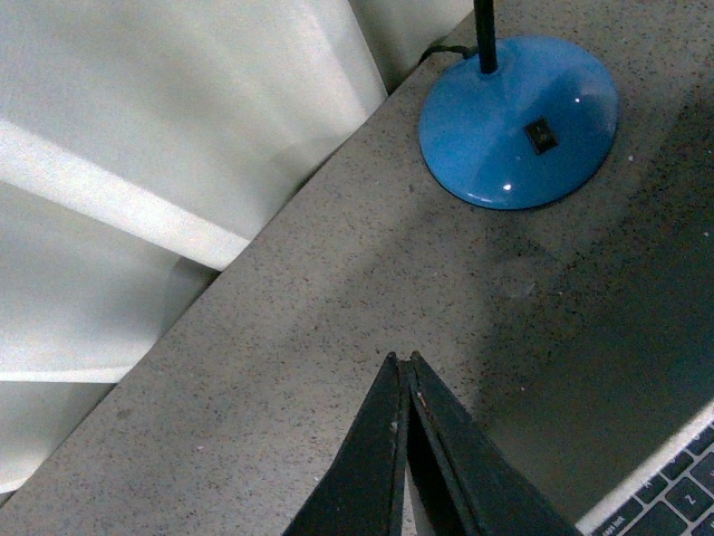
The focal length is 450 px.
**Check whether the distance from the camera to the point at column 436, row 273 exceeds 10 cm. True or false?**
True

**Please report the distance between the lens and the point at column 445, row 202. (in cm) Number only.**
34.0

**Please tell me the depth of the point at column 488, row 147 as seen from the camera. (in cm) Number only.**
31.8

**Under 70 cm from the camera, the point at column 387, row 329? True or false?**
True

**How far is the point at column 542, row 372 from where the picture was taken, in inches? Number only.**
11.2

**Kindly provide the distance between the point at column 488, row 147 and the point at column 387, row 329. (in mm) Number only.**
150

